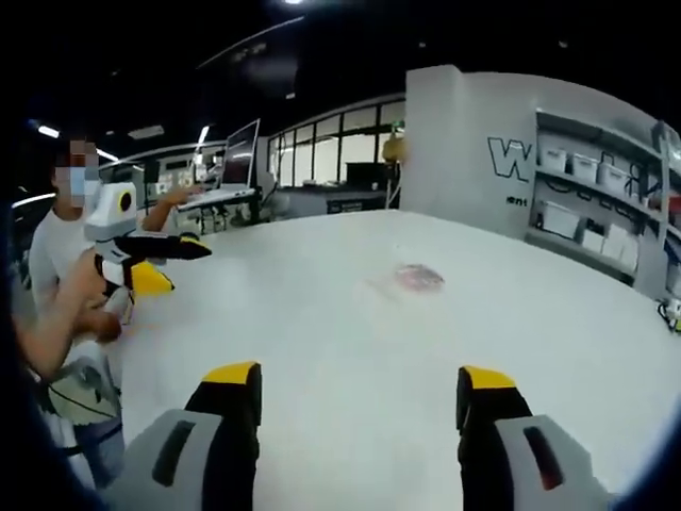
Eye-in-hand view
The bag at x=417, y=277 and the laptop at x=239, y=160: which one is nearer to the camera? bag
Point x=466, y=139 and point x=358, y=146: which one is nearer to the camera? point x=466, y=139
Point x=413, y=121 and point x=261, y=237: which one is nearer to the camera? point x=261, y=237
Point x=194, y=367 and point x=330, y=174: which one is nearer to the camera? point x=194, y=367
